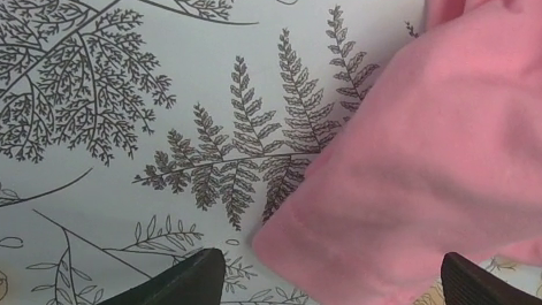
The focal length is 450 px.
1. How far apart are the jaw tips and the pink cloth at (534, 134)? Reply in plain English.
The straight-line distance between the gripper tips and the pink cloth is 0.078 meters.
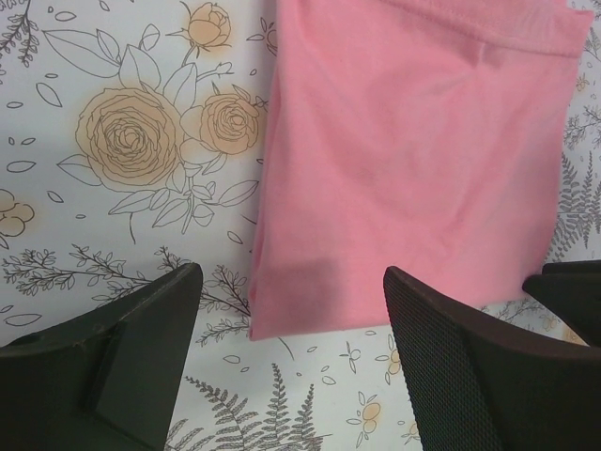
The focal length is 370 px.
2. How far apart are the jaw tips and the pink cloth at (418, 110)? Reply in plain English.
The straight-line distance between the gripper tips and the pink cloth is 0.107 meters.
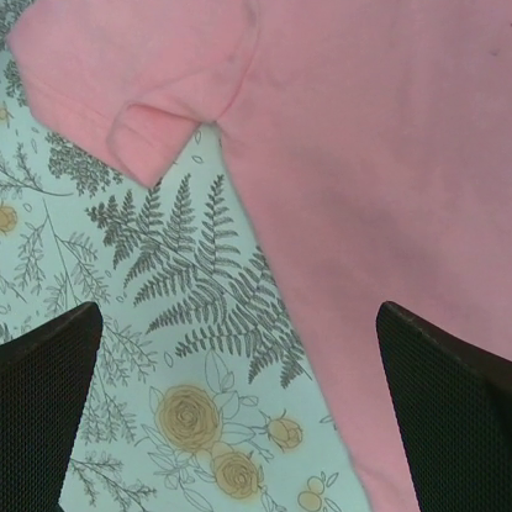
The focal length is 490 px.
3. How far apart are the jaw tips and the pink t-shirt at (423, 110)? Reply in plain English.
The straight-line distance between the gripper tips and the pink t-shirt is 0.149 meters.
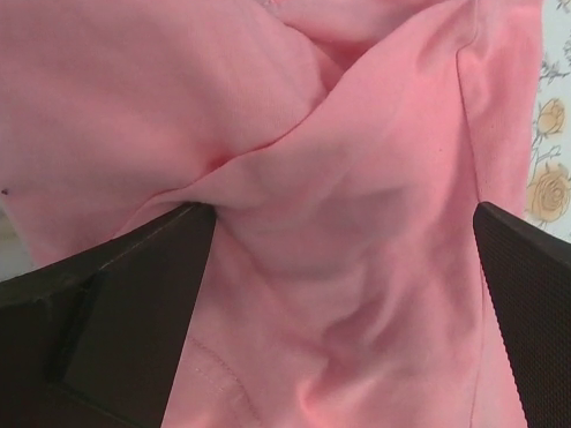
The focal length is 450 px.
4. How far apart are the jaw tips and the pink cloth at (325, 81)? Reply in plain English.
The straight-line distance between the gripper tips and the pink cloth is 0.045 meters.
